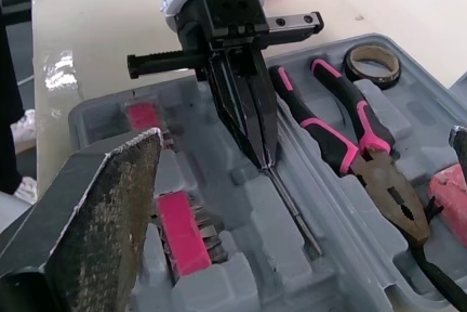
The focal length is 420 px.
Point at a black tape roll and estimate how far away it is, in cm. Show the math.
Position in the image: (375, 53)
Edges: (345, 57), (400, 72)
Span in pixels = sqrt((400 - 345)^2 + (72 - 57)^2) = 57 px
Physical span ≈ 4.2 cm
Distance from the camera = focal length * physical span / span in pixels = 420 * 4.2 / 57 = 30.9 cm
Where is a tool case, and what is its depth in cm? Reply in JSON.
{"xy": [277, 310], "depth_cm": 19.6}
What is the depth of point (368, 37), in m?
0.34
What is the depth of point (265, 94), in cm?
24.7
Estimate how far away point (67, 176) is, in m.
0.07
